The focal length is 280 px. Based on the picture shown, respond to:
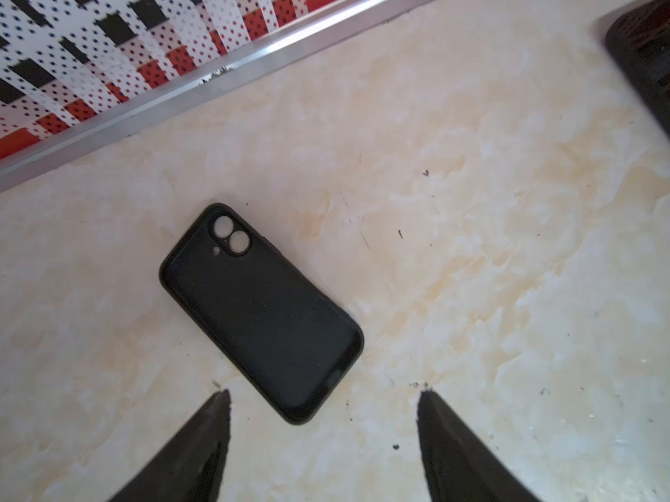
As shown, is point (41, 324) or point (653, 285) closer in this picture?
point (653, 285)

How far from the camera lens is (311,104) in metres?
0.23

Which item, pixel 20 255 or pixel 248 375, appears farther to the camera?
pixel 20 255

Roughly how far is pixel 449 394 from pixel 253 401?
0.13 m

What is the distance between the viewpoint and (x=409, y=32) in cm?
23.9

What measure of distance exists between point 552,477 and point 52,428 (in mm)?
339

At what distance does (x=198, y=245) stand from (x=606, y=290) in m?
0.28

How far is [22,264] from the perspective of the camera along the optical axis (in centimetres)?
22.7

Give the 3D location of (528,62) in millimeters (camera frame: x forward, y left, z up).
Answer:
(225, -151, 138)

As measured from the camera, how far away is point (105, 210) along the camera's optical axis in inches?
9.06

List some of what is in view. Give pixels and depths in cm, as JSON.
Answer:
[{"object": "empty black phone case", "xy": [259, 311], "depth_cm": 20.3}]

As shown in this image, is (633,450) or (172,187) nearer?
(633,450)

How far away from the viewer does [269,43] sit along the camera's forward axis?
27.1 cm

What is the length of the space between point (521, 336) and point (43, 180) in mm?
403

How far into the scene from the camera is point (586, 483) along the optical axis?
6.80 inches

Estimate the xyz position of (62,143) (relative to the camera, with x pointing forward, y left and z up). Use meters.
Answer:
(0.255, 0.259, 0.095)

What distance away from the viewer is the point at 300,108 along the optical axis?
0.767 ft

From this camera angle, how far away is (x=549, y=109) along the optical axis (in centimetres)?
21.7
